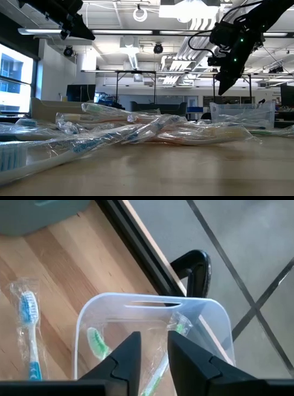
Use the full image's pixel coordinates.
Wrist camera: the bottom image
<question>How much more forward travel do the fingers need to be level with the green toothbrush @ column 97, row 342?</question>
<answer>About 68mm, forward only.</answer>
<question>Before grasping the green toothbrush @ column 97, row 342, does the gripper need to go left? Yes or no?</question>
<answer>yes</answer>
